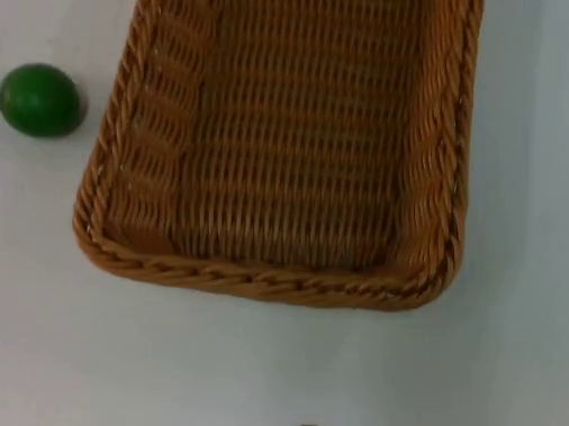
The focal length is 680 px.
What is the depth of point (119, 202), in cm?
37.0
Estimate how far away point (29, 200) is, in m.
0.421
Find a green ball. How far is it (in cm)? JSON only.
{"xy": [41, 101], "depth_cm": 40.0}
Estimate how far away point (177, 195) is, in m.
0.411
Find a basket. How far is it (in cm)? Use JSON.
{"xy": [278, 157], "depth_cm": 42.0}
